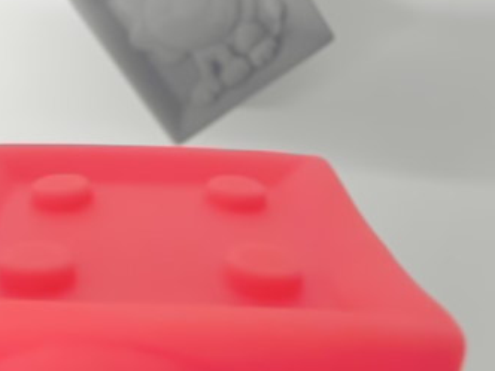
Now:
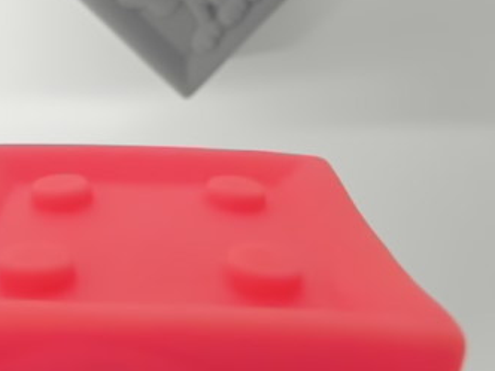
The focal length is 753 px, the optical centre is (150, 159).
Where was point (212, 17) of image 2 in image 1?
[216, 74]
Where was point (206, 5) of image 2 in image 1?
[212, 62]
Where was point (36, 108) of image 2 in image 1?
[25, 120]
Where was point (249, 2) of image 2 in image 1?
[253, 67]
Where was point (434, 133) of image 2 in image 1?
[398, 213]
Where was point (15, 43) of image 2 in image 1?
[17, 55]
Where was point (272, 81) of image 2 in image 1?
[256, 136]
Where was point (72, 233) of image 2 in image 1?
moved
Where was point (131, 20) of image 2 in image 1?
[139, 61]
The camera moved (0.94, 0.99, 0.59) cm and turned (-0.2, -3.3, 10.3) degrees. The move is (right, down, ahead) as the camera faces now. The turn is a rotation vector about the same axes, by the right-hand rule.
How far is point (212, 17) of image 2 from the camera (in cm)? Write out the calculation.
In image 1: (216, 74)
Lens distortion: small
Without the rotation = (216, 74) rotated by (0.2, 3.3, -10.3) degrees = (243, 56)
Shift in y = 56 − 17 = 39 px
Pixels from centre = 56 − 159 = -103 px
Depth = (focal length × move down − pixels from centre × move ahead) / shift = (753 × 0.99 − (-103) × 0.59) / 39 = (745.47 − (-60.77)) / 39 = 806.24 / 39 = 20.7 cm
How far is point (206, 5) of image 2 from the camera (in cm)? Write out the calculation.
In image 1: (212, 62)
Lens distortion: small
Without the rotation = (212, 62) rotated by (0.2, 3.3, -10.3) degrees = (237, 45)
Shift in y = 45 − 5 = 40 px
Pixels from centre = 45 − 159 = -114 px
Depth = (focal length × move down − pixels from centre × move ahead) / shift = (753 × 0.99 − (-114) × 0.59) / 40 = (745.47 − (-67.26)) / 40 = 812.73 / 40 = 20.3 cm
